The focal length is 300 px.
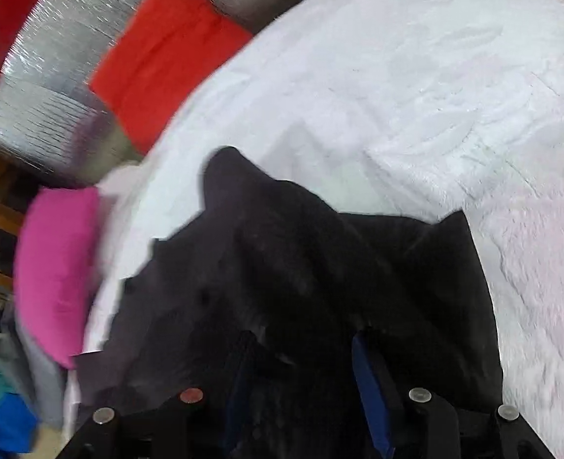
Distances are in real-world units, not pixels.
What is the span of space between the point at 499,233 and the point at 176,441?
0.13 metres

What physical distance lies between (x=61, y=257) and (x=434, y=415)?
518 millimetres

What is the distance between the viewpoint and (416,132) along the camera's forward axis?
15.5 cm

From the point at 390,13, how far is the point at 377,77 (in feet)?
0.37

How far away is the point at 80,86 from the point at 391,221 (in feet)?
2.96

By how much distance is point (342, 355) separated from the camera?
107 millimetres

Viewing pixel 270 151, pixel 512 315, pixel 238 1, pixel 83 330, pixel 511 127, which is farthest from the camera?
pixel 238 1

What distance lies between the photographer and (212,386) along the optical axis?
0.08 m

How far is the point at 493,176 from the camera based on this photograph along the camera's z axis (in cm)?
11.2

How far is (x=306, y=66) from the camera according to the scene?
0.28 metres

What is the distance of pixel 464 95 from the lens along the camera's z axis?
0.455 ft

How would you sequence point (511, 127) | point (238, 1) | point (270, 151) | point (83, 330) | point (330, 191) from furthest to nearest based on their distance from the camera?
point (238, 1) > point (83, 330) > point (270, 151) > point (330, 191) > point (511, 127)

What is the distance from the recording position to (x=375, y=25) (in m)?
0.24

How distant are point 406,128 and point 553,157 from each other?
87mm

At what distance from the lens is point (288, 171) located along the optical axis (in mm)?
220

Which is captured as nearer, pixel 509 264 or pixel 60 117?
pixel 509 264

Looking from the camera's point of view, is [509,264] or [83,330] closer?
[509,264]

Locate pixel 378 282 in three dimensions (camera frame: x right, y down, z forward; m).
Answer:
(0.039, 0.021, 0.118)

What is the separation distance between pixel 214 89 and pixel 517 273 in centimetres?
43.5

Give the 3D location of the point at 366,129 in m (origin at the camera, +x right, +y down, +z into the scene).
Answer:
(0.054, -0.065, 0.183)

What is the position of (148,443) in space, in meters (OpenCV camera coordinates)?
(-0.035, 0.053, 0.058)

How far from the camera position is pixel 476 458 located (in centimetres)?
4.8

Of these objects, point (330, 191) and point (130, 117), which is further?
point (130, 117)
